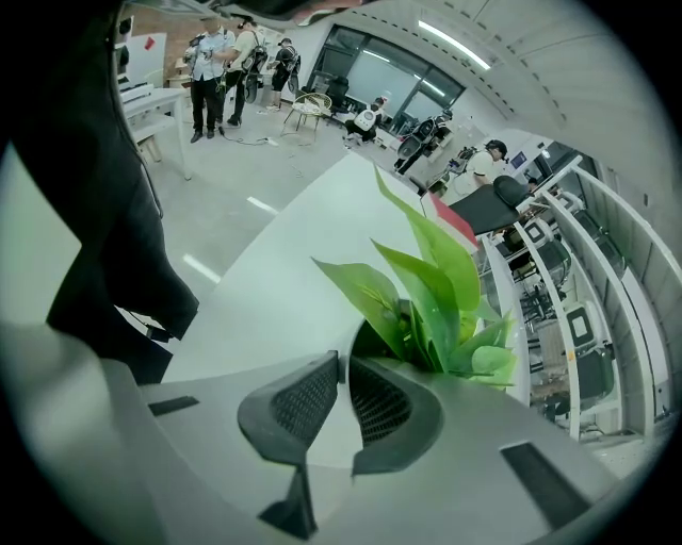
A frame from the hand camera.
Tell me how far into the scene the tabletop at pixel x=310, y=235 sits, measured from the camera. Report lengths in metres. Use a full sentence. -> Along the camera's viewing axis, the tabletop at pixel x=310, y=235 is 0.274 m out.
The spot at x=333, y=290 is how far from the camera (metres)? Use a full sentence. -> The distance from the camera to the spot at x=333, y=290 is 0.247 m.
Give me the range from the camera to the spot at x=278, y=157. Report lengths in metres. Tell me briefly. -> The spot at x=278, y=157 is at a depth of 1.662 m.
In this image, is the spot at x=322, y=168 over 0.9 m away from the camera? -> Yes
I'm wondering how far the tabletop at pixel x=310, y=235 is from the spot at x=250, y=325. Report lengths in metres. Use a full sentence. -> The distance separating the spot at x=250, y=325 and the tabletop at pixel x=310, y=235 is roughly 0.171 m.
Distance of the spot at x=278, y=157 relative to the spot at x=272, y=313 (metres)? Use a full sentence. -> The actual distance between the spot at x=272, y=313 and the spot at x=278, y=157 is close to 2.211 m.
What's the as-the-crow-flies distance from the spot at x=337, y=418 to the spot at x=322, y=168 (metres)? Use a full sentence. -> The spot at x=322, y=168 lies at a distance from the spot at x=337, y=418 of about 2.362 m.
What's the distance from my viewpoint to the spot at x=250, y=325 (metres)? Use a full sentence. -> Looking through the camera, the spot at x=250, y=325 is about 0.177 m away.
